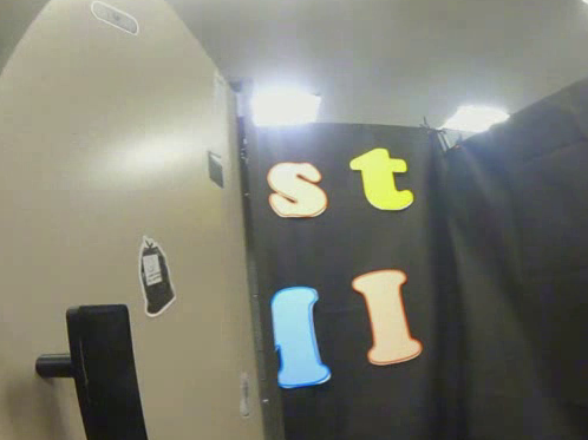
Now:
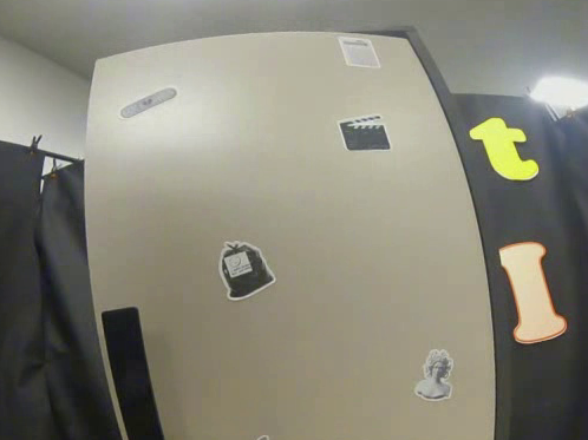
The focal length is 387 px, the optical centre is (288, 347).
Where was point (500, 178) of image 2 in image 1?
[370, 208]
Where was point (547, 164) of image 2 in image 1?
[423, 194]
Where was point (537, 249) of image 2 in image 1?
[398, 276]
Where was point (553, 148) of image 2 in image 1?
[433, 178]
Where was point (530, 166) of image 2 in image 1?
[405, 196]
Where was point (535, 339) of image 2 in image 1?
[389, 360]
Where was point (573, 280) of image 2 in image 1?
[433, 305]
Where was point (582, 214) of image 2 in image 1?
[452, 242]
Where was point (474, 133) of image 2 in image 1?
[354, 164]
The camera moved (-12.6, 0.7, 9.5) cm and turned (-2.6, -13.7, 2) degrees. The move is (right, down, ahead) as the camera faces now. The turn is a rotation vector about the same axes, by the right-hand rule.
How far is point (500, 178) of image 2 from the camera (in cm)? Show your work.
Same point in image 1: (370, 208)
Lens distortion: too large to triangulate
Depth ≈ 88.1 cm
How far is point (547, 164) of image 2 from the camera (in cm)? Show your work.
Same point in image 1: (423, 194)
Lens distortion: too large to triangulate
Depth ≈ 84.9 cm
